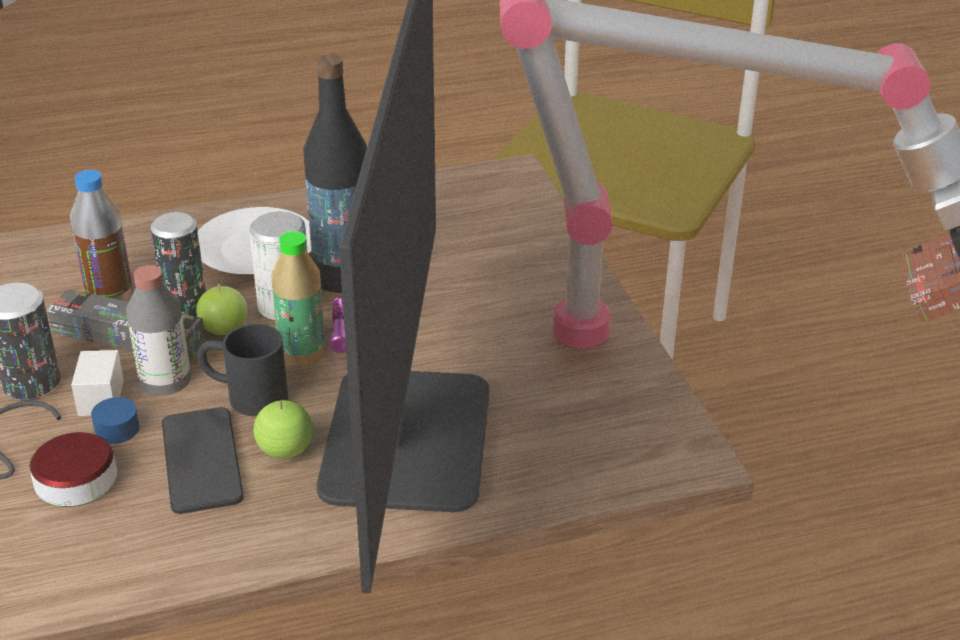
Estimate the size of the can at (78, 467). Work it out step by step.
Actual size ≈ 8.4 cm
Edge pixels: (32, 479), (114, 459)
Size in the image = √((114 − 32)² + (479 − 459)²) = 84 px
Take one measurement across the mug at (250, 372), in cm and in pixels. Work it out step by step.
Actual size ≈ 9.3 cm
Edge pixels: (232, 331), (265, 406)
Size in the image = √((265 − 232)² + (406 − 331)²) = 82 px
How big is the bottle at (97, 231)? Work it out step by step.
Actual size ≈ 16.2 cm
Edge pixels: (86, 170), (109, 297)
Size in the image = √((109 − 86)² + (297 − 170)²) = 129 px
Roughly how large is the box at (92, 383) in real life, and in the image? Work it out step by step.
Actual size ≈ 5.7 cm
Edge pixels: (72, 384), (122, 382)
Size in the image = √((122 − 72)² + (384 − 382)²) = 50 px
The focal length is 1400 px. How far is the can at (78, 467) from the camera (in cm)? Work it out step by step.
Depth = focal length × actual size ÷ size in the image = 1400 × 8.4 ÷ 84 = 140.0 cm
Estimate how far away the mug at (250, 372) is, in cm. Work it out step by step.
Depth = focal length × actual size ÷ size in the image = 1400 × 9.3 ÷ 82 = 158.8 cm
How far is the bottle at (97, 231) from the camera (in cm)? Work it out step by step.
Depth = focal length × actual size ÷ size in the image = 1400 × 16.2 ÷ 129 = 175.8 cm
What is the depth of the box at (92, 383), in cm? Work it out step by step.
Depth = focal length × actual size ÷ size in the image = 1400 × 5.7 ÷ 50 = 159.6 cm
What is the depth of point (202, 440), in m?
1.51
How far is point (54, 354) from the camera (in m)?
1.58
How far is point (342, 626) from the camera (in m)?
2.36
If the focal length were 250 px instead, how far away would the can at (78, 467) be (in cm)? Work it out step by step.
Depth = focal length × actual size ÷ size in the image = 250 × 8.4 ÷ 84 = 25.0 cm
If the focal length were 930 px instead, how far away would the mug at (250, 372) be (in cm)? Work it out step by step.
Depth = focal length × actual size ÷ size in the image = 930 × 9.3 ÷ 82 = 105.5 cm
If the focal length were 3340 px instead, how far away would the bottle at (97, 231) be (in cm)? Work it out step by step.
Depth = focal length × actual size ÷ size in the image = 3340 × 16.2 ÷ 129 = 419.4 cm
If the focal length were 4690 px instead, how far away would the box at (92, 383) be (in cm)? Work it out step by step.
Depth = focal length × actual size ÷ size in the image = 4690 × 5.7 ÷ 50 = 534.7 cm
